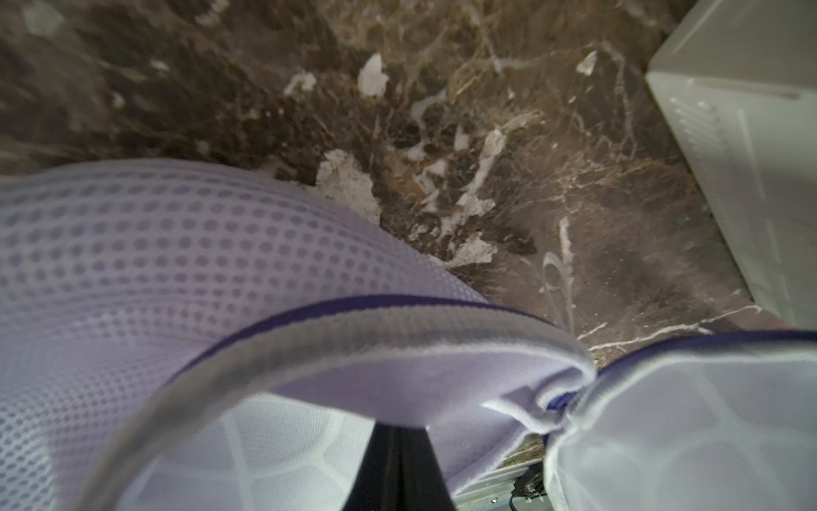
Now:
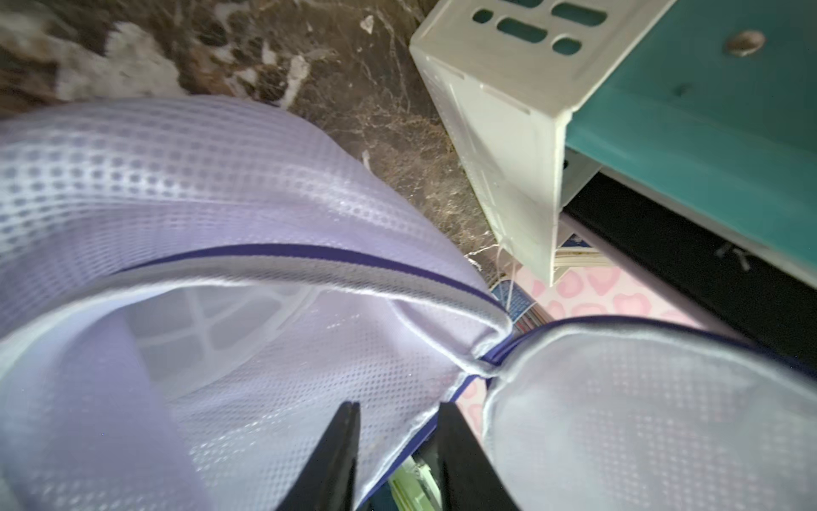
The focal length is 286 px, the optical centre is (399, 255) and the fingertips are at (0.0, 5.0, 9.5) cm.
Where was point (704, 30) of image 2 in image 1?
out of view
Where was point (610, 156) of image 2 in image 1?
out of view
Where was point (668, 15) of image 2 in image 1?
out of view
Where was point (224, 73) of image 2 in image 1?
[414, 171]
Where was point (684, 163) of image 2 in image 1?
out of view
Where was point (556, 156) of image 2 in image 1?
out of view
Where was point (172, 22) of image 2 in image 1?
[371, 136]
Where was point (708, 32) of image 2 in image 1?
out of view
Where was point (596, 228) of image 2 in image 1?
out of view
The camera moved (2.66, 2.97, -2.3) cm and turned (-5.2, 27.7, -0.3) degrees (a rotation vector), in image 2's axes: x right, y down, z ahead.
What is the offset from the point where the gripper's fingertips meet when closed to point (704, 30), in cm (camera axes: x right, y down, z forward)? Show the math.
Match in image 1: out of view, so can't triangulate
Estimated depth ~ 9.1 cm
Right of the camera ~ 9.8 cm
Down from the camera ~ -6.7 cm
From the fingertips = (right, down, depth) - fingertips = (9.8, -6.7, 9.1) - (0.0, 5.0, 9.5) = (9.8, -11.7, -0.4) cm
Between the fingers? no
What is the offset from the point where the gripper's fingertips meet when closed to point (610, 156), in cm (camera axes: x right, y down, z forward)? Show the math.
Match in image 1: out of view, so can't triangulate
Estimated depth ~ 10.0 cm
Right of the camera ~ 7.4 cm
Down from the camera ~ -3.2 cm
From the fingertips = (right, down, depth) - fingertips = (7.4, -3.2, 10.0) - (0.0, 5.0, 9.5) = (7.4, -8.2, 0.5) cm
Between the fingers? no
